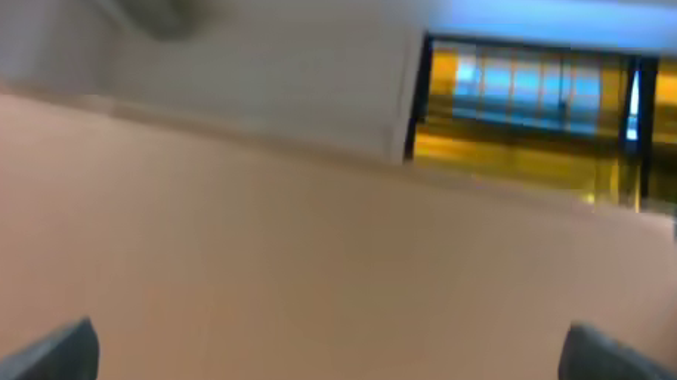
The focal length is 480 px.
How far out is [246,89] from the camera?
5.267ft

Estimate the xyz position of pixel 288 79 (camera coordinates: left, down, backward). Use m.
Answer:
(0.168, -0.373, -1.599)

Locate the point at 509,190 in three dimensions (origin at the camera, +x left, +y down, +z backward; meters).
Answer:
(-0.270, 0.000, -0.764)

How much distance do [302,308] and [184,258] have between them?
0.204 metres

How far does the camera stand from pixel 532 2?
4.424 feet

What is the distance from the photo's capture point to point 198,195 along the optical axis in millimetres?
782

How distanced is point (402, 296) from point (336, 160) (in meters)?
0.237

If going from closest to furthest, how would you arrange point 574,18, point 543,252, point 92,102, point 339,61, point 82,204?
point 543,252
point 82,204
point 92,102
point 574,18
point 339,61

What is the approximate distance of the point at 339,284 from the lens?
0.738 metres

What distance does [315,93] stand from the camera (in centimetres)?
158.4

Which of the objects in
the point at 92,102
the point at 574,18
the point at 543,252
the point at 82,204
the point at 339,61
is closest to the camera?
the point at 543,252

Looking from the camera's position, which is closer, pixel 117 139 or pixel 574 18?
pixel 117 139

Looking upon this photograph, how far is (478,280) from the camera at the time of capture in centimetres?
72.9

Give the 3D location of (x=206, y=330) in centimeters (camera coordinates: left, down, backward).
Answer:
(20.1, 21.2, -73.0)

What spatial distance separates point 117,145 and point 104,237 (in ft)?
0.517

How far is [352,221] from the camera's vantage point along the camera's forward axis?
2.497ft

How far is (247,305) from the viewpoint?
0.736 m

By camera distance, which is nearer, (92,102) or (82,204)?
(82,204)

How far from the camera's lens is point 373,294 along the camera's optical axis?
2.403ft

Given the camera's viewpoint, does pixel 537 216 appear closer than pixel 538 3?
Yes

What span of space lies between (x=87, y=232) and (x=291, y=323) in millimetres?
367

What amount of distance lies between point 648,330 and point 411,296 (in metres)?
0.333

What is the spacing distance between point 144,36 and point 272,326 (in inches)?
52.92
